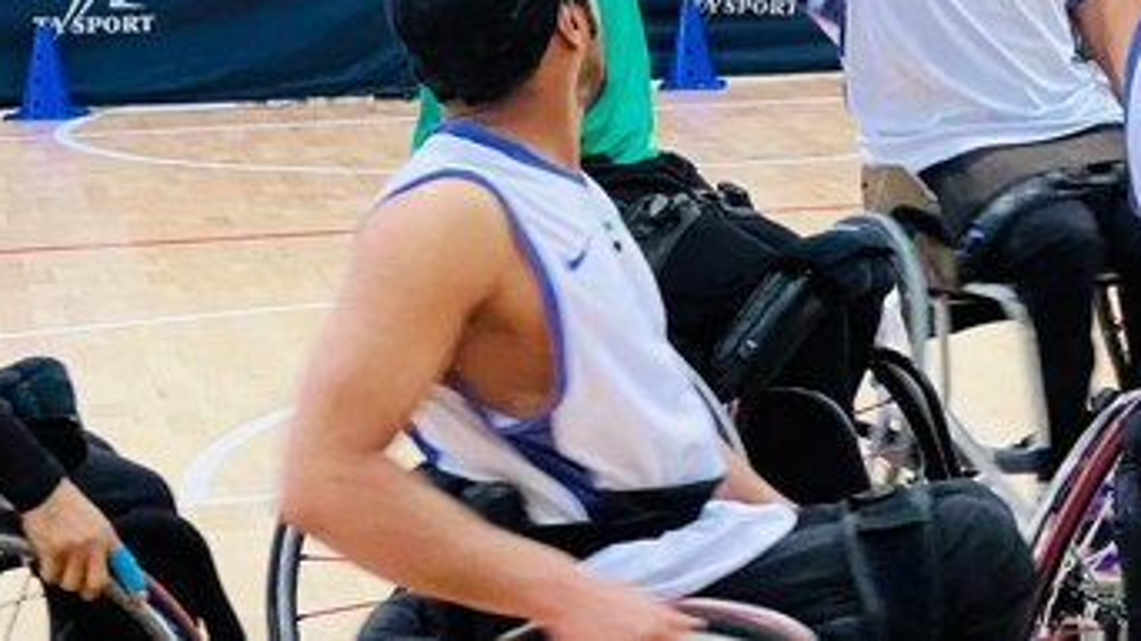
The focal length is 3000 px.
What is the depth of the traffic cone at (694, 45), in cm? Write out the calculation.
Edges: (682, 0), (711, 92)
True span ≈ 38.7 cm
Apparent span = sqrt((711 - 682)^2 + (92 - 0)^2) = 96 px
Depth = focal length * true span / apparent span = 3000 * 38.7 / 96 = 1209.4 cm
